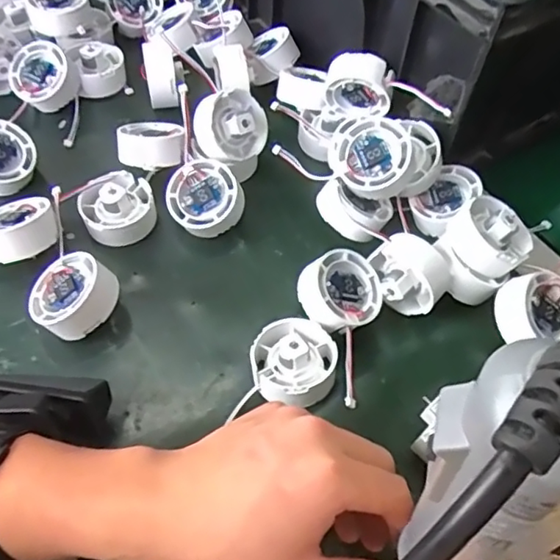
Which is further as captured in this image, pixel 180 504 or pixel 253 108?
pixel 253 108

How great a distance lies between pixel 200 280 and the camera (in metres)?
0.430

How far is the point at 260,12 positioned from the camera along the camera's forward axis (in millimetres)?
580

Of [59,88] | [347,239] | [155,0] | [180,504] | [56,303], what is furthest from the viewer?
[155,0]

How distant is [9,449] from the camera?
285mm

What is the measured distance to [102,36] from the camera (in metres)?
0.554

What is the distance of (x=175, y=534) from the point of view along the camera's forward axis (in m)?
0.248

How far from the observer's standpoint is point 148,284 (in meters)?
0.428

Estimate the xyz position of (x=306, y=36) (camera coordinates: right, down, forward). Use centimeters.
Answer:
(2.6, -23.6, 56.3)

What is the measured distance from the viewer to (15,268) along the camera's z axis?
0.410 m

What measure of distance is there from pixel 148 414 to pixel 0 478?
109 mm

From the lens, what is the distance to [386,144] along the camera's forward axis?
0.419 metres

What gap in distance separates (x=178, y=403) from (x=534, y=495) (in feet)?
0.918

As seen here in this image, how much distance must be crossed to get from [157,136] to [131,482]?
0.907ft

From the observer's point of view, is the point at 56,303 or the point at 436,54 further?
the point at 436,54

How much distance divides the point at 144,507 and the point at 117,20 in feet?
1.584

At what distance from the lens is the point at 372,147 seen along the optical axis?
1.376 ft

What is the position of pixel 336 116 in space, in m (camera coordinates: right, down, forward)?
(0.048, -0.139, 0.493)

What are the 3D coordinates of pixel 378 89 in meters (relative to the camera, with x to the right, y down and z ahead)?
(0.076, -0.148, 0.451)

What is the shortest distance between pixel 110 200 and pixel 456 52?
11.31 inches

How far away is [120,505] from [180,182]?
0.821 ft

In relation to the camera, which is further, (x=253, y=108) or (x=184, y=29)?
(x=184, y=29)

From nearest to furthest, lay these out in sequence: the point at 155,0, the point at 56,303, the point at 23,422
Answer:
1. the point at 23,422
2. the point at 56,303
3. the point at 155,0
